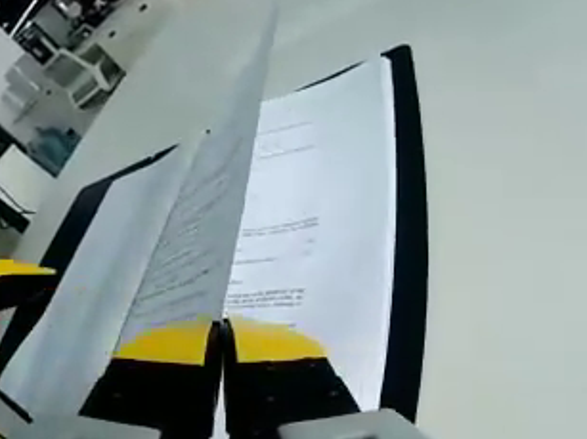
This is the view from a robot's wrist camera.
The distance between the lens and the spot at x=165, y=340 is 0.095 m.
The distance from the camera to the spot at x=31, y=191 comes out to 1.715 m.
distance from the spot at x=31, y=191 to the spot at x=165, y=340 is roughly 2.062 m
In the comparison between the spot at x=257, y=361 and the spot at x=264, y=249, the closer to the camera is the spot at x=257, y=361.
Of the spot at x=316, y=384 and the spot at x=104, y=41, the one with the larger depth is the spot at x=104, y=41.
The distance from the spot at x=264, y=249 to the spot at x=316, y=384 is 0.155 m.
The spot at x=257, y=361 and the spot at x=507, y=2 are 0.285 m apart.
